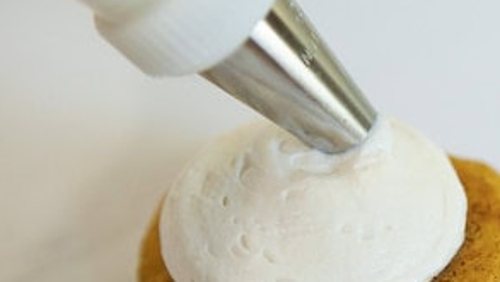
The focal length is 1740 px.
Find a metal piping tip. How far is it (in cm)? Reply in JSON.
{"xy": [296, 81], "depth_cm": 25.6}
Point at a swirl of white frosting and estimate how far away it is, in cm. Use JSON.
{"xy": [311, 228], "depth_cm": 27.4}
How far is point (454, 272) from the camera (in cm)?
28.4
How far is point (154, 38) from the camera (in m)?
0.233
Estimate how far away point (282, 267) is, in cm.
27.3
